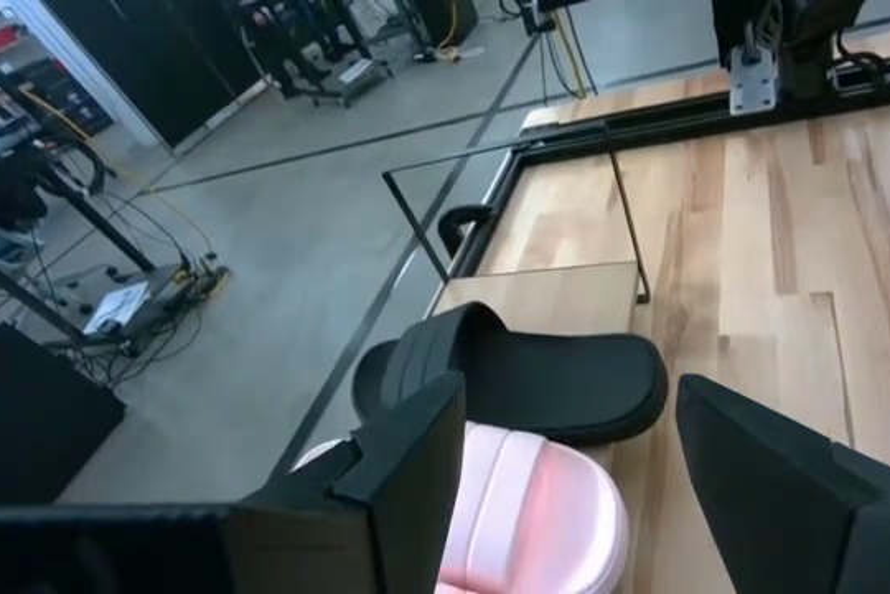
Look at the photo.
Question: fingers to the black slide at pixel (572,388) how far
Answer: 260 millimeters.

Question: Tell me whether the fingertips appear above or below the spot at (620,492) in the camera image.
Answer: Above.

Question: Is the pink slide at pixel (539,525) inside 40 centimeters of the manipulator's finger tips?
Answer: Yes.

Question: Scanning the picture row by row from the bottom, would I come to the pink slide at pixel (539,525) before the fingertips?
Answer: Yes.

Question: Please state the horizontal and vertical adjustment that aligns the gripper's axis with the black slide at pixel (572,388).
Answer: 22 millimeters right and 125 millimeters down.

